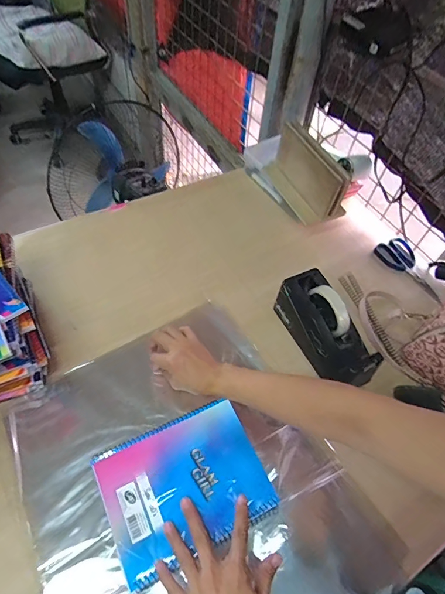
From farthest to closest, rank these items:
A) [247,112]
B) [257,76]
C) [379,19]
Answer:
[247,112], [257,76], [379,19]

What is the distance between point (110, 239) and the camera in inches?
32.05

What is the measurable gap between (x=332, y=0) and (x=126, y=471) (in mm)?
953

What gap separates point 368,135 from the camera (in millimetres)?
901

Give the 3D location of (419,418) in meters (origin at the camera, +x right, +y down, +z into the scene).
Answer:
(0.189, 0.117, 0.352)

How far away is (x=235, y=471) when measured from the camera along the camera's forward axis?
1.605 ft

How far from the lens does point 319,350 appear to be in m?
0.614

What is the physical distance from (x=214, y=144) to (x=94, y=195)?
21.53 inches

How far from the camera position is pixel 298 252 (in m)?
0.774

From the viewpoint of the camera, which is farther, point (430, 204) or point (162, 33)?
point (162, 33)

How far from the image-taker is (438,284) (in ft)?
2.666

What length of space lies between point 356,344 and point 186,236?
43.0cm

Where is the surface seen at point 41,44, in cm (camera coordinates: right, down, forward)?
(-98.0, -136.6, 197.8)

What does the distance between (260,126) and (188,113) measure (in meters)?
0.589

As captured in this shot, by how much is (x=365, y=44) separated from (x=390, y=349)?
26.40 inches

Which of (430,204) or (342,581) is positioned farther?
(430,204)

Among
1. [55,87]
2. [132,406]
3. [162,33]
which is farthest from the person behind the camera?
[55,87]

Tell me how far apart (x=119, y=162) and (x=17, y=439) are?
0.840m

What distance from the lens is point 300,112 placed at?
97.2cm

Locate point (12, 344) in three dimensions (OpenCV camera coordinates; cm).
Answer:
(-27.4, 6.2, 47.6)

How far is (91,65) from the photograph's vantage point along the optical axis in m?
2.226

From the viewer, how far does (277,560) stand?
42.1 cm
